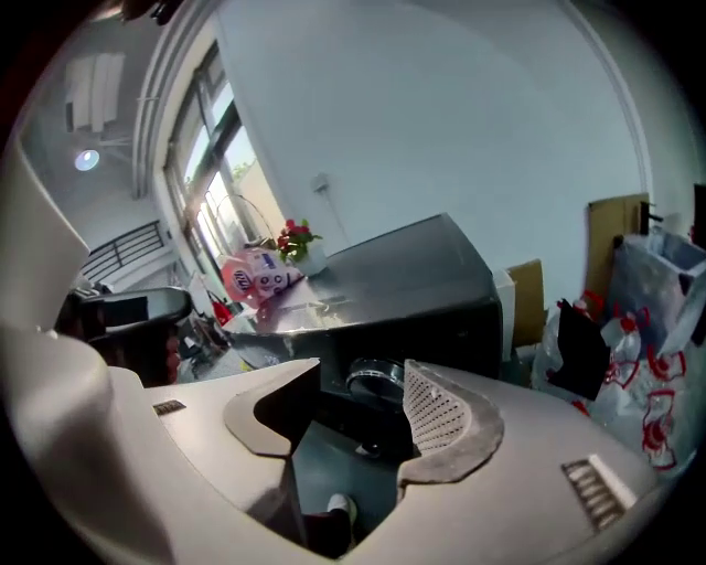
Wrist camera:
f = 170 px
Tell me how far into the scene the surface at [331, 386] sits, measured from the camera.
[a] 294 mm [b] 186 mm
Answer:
[b] 186 mm
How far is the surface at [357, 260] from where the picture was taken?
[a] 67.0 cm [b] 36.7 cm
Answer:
[b] 36.7 cm
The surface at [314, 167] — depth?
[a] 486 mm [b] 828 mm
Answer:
[b] 828 mm
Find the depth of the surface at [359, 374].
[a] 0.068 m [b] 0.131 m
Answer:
[b] 0.131 m
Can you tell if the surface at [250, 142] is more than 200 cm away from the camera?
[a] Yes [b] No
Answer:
[b] No
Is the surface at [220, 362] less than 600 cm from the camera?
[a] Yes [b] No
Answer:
[a] Yes
